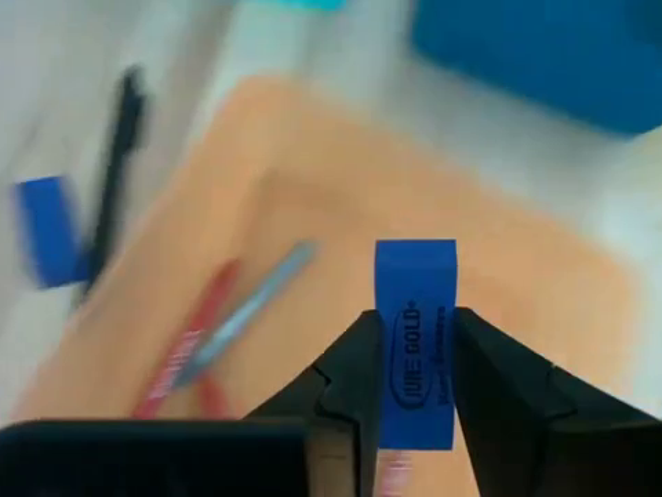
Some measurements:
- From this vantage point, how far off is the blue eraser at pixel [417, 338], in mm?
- The blue eraser at pixel [417, 338] sits about 99mm away.
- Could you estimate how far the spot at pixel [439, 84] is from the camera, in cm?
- It's 26.5cm away.
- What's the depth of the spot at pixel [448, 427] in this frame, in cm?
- The camera is 10.0cm from the spot at pixel [448, 427].
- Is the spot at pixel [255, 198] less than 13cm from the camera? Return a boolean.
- false
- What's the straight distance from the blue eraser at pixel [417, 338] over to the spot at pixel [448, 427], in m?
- Close to 0.022m.
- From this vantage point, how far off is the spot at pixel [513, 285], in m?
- Around 0.237m.
